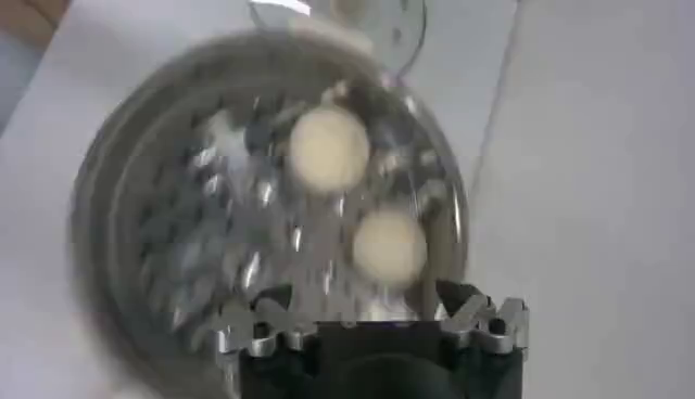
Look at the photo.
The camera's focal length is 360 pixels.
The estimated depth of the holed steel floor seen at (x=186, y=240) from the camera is 12 inches.
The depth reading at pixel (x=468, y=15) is 24 inches.
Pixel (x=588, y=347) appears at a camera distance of 14 inches.
